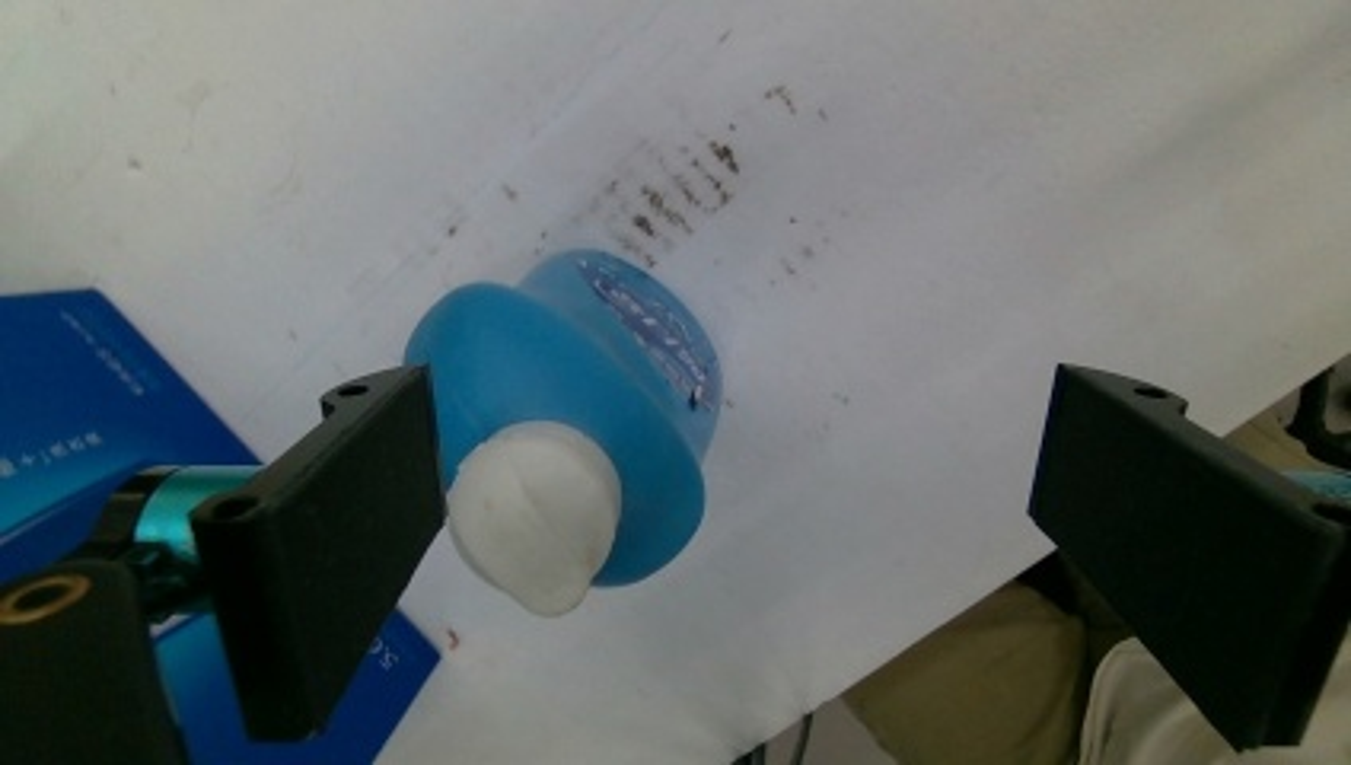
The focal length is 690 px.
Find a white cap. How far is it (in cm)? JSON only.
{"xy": [533, 498], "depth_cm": 12.3}
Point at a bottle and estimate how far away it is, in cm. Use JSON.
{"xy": [568, 358], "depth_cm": 15.5}
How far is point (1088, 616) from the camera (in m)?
0.527
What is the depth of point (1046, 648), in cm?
49.6
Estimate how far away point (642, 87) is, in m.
0.292
